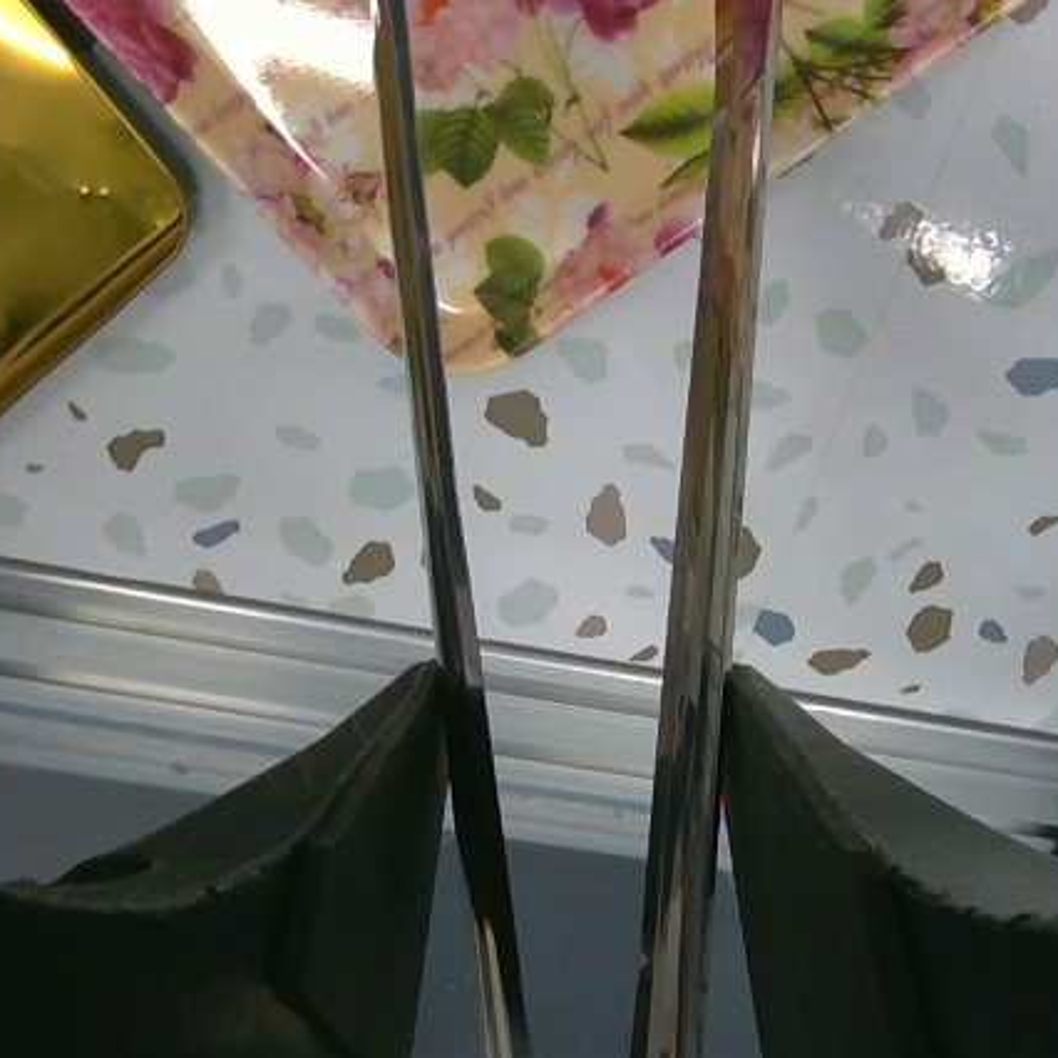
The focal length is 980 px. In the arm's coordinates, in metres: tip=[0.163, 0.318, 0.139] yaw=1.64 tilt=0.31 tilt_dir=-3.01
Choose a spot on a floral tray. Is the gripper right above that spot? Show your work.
Floral tray: at (560, 70)
Where the gripper would land: (599, 371)
Error right in the picture: about -0.009 m
Error up in the picture: about 0.074 m
Picture right, in the arm's axes = (cos(yaw), sin(yaw)) = (cos(1.64), sin(1.64)) = (-0.069, 0.998)
Picture up, in the arm's axes = (-sin(yaw), cos(yaw)) = (-0.998, -0.069)
Move = error right * picture right + error up * picture up = -0.009 * (-0.069, 0.998) + 0.074 * (-0.998, -0.069) = (-0.073, -0.014) m
Target = tip + move = (0.163, 0.318) + (-0.073, -0.014) = (0.090, 0.304) m
Length of the move = sqrt((-0.073)^2 + (-0.014)^2) = 0.074 m
Lined up (within 0.02 m)? 0.074 >= 0.02, so no
